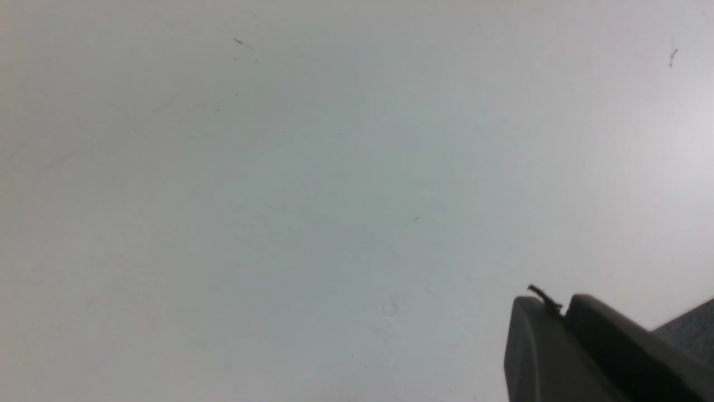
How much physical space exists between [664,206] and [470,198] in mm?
152

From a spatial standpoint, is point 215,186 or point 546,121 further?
point 546,121

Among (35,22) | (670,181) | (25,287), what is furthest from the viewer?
(670,181)

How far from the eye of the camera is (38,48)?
35.1 cm

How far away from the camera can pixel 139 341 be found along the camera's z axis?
12.95 inches

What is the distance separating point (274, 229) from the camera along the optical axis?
1.147 ft

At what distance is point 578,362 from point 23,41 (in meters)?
0.403

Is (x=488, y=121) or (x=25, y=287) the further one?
(x=488, y=121)

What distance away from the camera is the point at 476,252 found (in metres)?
0.363

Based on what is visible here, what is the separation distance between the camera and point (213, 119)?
0.357 m

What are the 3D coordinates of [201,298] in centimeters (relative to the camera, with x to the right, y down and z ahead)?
(-10.6, 6.1, 33.7)

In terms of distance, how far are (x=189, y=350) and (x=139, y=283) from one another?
0.055 meters

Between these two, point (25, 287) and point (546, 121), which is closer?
point (25, 287)

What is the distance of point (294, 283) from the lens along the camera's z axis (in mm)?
345

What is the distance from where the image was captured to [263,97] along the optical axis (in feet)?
1.191

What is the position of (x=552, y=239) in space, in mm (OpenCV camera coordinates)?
(141, 24, 371)

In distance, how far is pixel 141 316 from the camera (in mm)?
331

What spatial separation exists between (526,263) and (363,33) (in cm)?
20.9

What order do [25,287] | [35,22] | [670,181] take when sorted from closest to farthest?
[25,287], [35,22], [670,181]

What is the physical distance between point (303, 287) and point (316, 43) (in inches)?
7.03

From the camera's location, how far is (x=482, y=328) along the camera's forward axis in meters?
0.356

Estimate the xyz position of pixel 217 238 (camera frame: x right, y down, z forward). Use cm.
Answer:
(-9.7, 2.1, 34.4)

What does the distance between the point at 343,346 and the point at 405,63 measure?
210 mm
